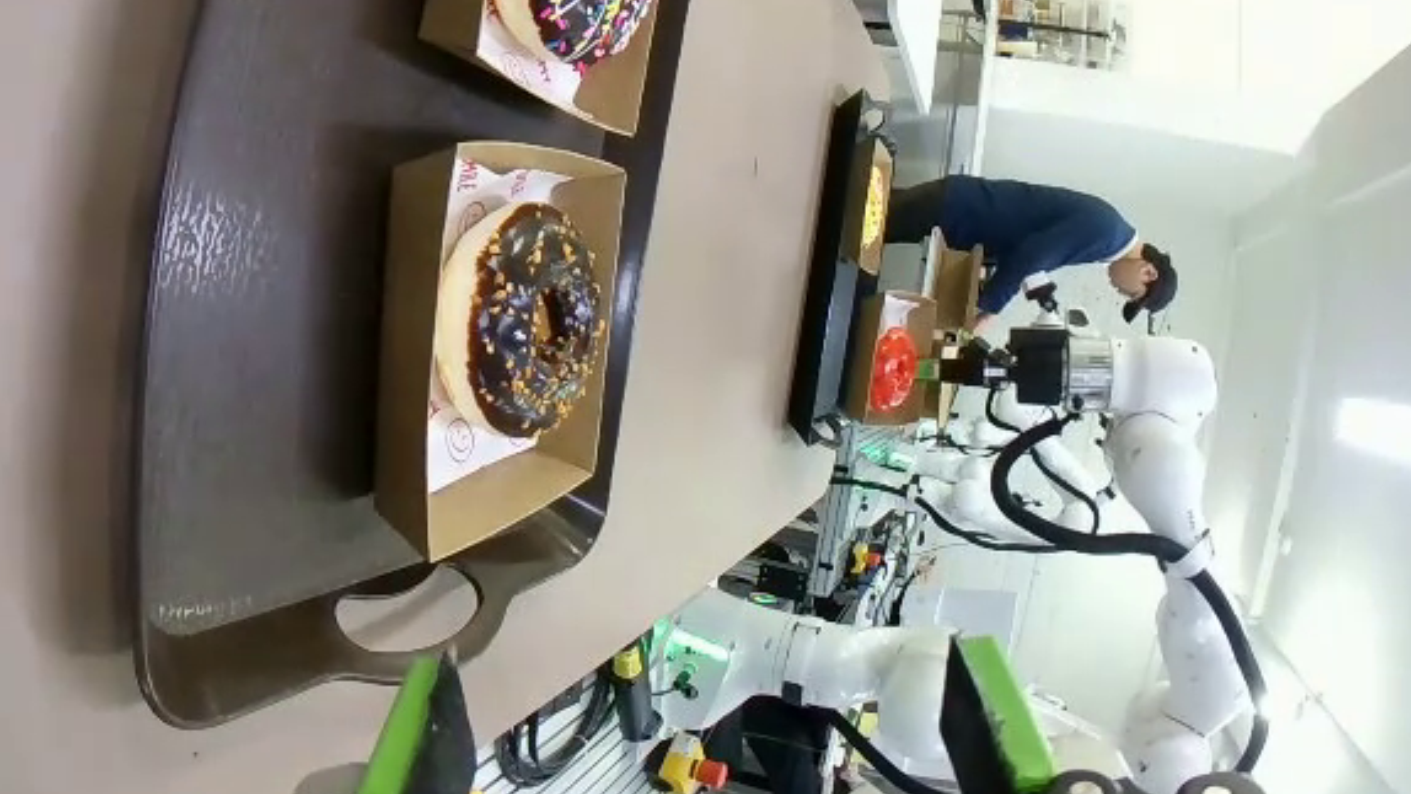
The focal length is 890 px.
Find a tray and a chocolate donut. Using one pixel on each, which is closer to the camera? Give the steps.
Tray: pixel (313, 89), depth ≈ 24.7 cm
Chocolate donut: pixel (522, 323), depth ≈ 32.6 cm
Comparison: 24.7 < 32.6
Closer: tray
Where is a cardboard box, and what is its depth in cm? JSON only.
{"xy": [500, 495], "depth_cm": 35.6}
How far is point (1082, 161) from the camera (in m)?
4.540
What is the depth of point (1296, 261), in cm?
386.5
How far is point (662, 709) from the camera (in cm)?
106.6
